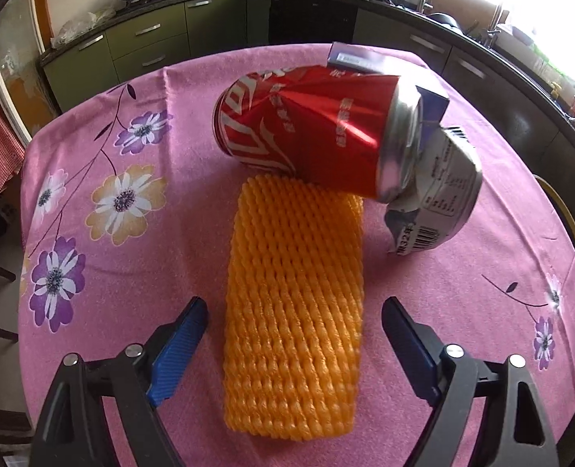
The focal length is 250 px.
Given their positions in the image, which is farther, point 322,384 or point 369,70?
point 369,70

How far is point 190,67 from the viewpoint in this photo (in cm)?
22.6

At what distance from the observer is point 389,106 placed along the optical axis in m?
0.078

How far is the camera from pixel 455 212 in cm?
10.5

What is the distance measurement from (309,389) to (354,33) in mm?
1098

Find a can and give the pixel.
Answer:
(312, 129)

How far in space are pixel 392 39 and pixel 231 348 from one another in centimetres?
98.3

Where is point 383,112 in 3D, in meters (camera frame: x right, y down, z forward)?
(0.036, -0.046, 0.080)

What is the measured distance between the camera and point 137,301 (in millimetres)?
120

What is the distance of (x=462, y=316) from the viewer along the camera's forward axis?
0.122m

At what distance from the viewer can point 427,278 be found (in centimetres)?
13.5

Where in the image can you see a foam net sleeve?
[295,317]

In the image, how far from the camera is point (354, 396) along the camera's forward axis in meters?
0.082

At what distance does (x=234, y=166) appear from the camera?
0.563 ft

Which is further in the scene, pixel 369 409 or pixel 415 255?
pixel 415 255

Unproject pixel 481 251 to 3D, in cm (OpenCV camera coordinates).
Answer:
(15.0, 1.3, 14.7)

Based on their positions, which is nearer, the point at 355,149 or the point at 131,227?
the point at 355,149

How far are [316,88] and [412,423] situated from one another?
0.176m
